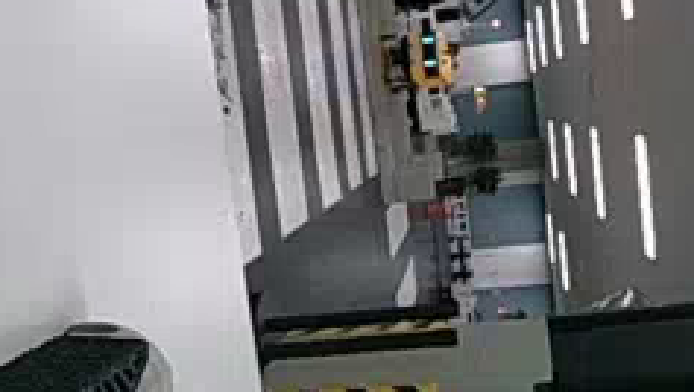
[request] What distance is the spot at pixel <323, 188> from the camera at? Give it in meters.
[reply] about 4.20m
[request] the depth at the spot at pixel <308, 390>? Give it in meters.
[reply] about 2.52m
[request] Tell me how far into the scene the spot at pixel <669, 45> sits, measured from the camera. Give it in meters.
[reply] about 4.95m
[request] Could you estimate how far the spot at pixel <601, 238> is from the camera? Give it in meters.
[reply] about 8.12m
